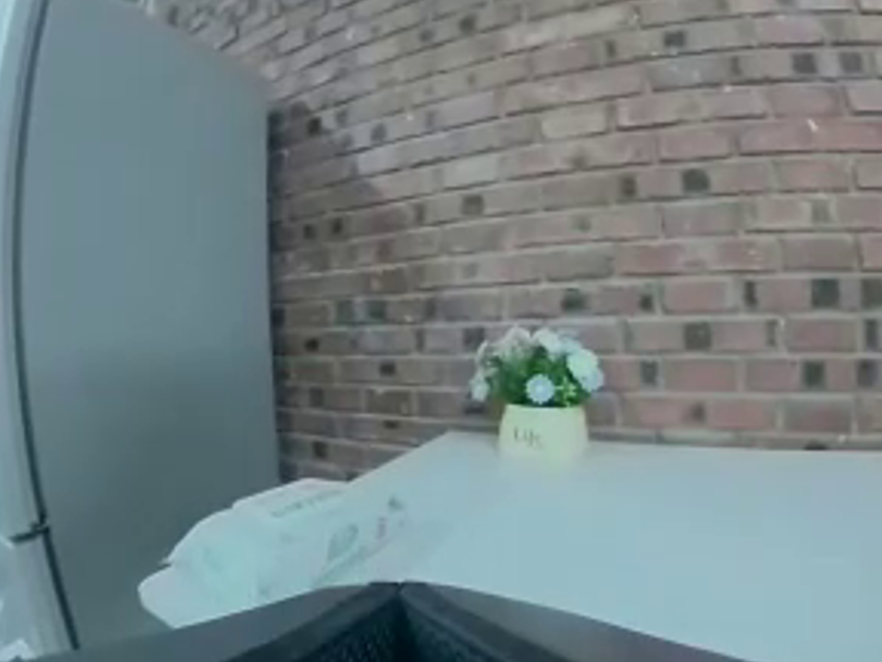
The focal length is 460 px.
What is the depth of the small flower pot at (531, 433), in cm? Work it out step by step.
True size ≈ 11.6 cm
Edge pixels: (500, 431), (586, 436)
Apparent size = √((586 − 500)² + (436 − 431)²) = 86 px
Distance from the camera = focal length × true size / apparent size = 460 × 11.6 / 86 = 62.0 cm
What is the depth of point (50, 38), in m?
0.462
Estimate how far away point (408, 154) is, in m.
0.795
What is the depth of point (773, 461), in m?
0.521
